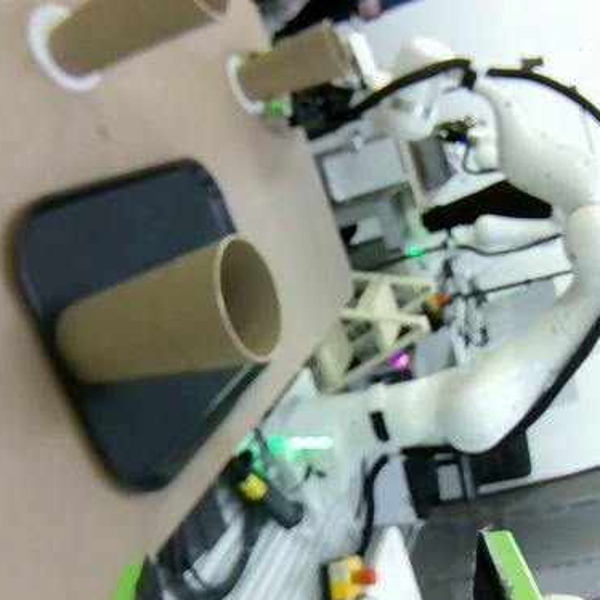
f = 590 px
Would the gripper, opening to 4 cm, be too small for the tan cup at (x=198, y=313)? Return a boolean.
True
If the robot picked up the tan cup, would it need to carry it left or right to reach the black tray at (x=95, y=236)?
left
